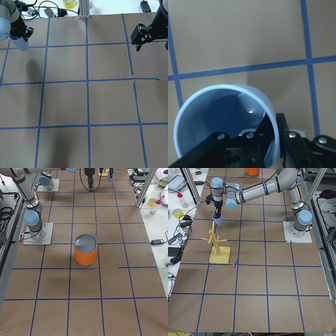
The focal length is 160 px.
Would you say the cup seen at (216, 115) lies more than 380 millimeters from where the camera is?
Nope.

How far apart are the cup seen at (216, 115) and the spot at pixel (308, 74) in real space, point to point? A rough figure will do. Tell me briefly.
Close to 174 millimeters.

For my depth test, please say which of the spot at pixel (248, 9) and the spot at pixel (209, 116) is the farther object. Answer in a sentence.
The spot at pixel (248, 9) is the farther one.

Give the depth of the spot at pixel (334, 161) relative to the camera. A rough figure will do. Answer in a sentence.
The spot at pixel (334, 161) sits about 93 millimeters away.

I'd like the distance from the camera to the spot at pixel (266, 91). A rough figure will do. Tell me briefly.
Looks like 295 millimeters.

